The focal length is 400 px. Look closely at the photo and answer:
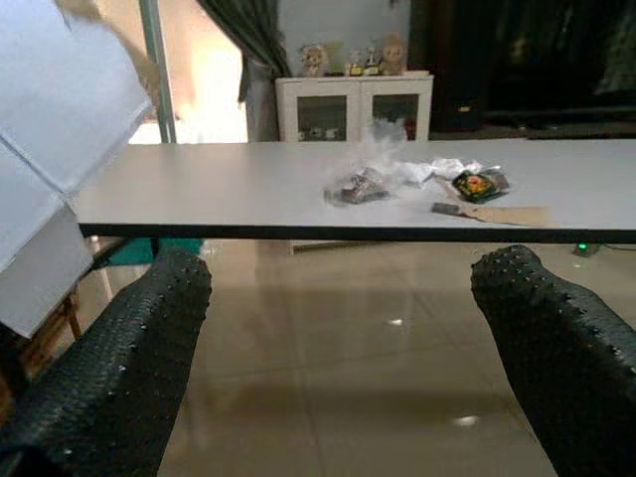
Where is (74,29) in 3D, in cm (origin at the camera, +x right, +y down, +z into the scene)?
(-12.1, -10.0, 19.8)

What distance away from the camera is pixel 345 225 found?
1.690ft

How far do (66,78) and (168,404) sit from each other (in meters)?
0.182

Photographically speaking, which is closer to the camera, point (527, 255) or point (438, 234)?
point (527, 255)

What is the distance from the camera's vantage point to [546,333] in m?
0.075

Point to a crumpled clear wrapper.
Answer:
[359,186]

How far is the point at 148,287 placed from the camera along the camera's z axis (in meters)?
0.076

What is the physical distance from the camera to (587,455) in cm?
6.6

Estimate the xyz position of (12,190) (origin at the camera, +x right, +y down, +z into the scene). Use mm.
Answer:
(-130, -18, 169)

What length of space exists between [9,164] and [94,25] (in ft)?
0.295

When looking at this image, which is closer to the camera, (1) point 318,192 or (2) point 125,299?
(2) point 125,299

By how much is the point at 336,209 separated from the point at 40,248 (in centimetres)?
41.6

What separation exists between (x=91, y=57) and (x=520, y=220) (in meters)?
0.495

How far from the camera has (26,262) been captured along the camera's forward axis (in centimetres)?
18.3

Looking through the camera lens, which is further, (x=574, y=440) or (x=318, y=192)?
(x=318, y=192)

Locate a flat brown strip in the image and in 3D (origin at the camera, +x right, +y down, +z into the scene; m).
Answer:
(493, 213), at (0.235, -0.026, 0.544)

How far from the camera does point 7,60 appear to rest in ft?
0.562

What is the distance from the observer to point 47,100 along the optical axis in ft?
0.596

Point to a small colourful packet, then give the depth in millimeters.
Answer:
(478, 184), 589 millimeters

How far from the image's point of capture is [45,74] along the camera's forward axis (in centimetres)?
18.3
